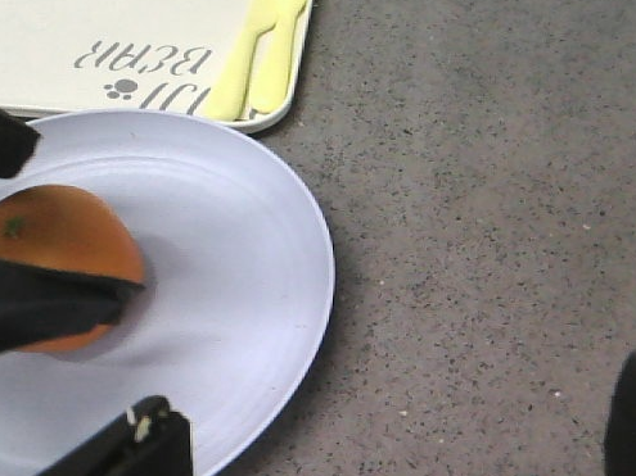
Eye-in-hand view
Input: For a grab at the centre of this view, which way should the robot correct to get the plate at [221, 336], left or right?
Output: left
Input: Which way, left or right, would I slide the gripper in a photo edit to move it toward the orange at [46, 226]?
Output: left
